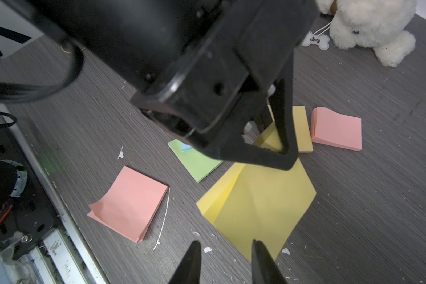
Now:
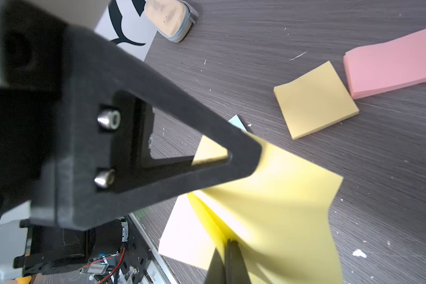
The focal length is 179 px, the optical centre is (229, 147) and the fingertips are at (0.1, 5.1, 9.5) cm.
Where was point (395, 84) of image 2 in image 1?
[336, 143]
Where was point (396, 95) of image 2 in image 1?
[334, 150]
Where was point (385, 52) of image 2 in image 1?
[337, 119]
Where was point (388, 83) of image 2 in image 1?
[333, 140]
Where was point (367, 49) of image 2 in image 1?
[329, 112]
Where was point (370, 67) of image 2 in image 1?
[328, 125]
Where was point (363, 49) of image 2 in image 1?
[328, 111]
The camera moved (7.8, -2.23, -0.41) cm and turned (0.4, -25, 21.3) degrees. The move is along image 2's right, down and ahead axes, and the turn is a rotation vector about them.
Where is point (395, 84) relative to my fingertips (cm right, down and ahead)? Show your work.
Same point in image 1: (336, 143)
Lens distortion: small
With the camera's turn undone = (336, 143) rotated by (-0.4, 25, -21.3) degrees = (474, 65)
Parallax in x = 474 - 395 = 79 px
Pixels from centre = 474 - 229 = 245 px
Depth = (focal length * move right - pixels from centre * move ahead) / parallax = (179 * 7.8 - 245 * (-0.41)) / 79 = (1396.2 - (-100.45)) / 79 = 1496.65 / 79 = 18.9 cm
Right of the camera ~ 17.6 cm
Down from the camera ~ -6.2 cm
From the fingertips = (right, down, depth) - fingertips = (17.6, -6.2, 18.9) - (0.1, 5.1, 9.5) = (17.5, -11.3, 9.4) cm
Between the fingers? no
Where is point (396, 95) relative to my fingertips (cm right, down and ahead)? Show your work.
Same point in image 1: (334, 150)
Lens distortion: small
With the camera's turn undone = (334, 150) rotated by (-0.4, 25, -21.3) degrees = (475, 76)
Parallax in x = 475 - 396 = 79 px
Pixels from centre = 475 - 229 = 246 px
Depth = (focal length * move right - pixels from centre * move ahead) / parallax = (179 * 7.8 - 246 * (-0.41)) / 79 = (1396.2 - (-100.86)) / 79 = 1497.06 / 79 = 19.0 cm
Right of the camera ~ 17.8 cm
Down from the camera ~ -5.1 cm
From the fingertips = (right, down, depth) - fingertips = (17.8, -5.1, 19.0) - (0.1, 5.1, 9.5) = (17.7, -10.2, 9.5) cm
Between the fingers? no
